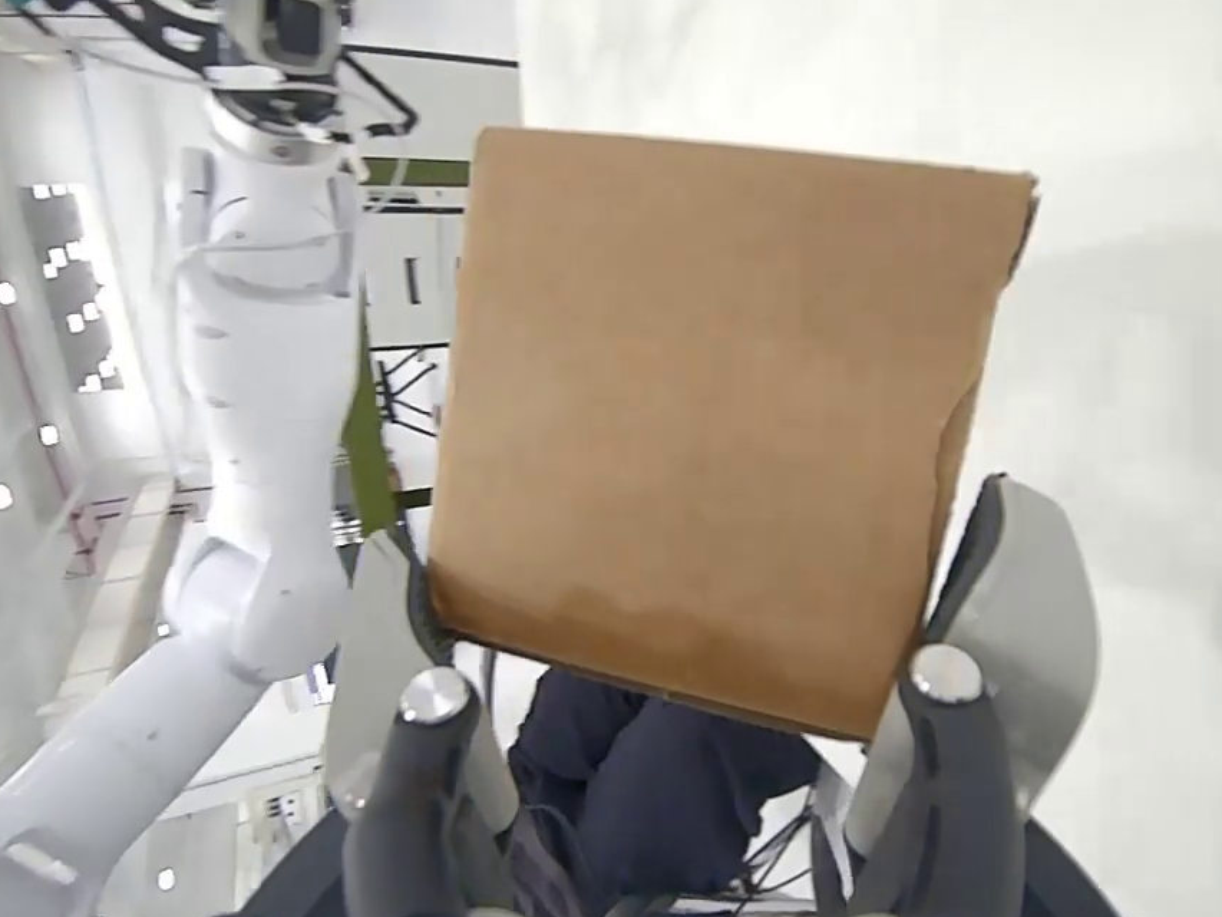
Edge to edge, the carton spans 8.0 centimeters.
